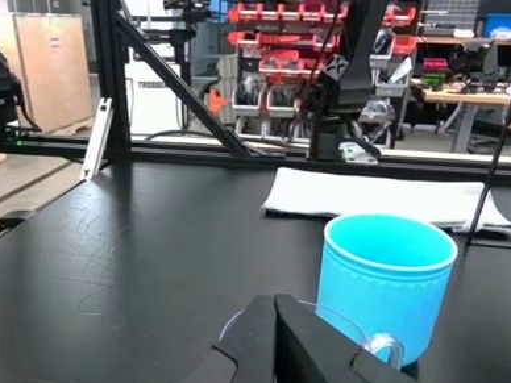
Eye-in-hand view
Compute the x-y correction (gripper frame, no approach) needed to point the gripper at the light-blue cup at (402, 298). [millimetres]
right 97 mm, down 72 mm
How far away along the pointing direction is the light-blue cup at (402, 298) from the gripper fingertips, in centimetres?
approx. 13.9 cm
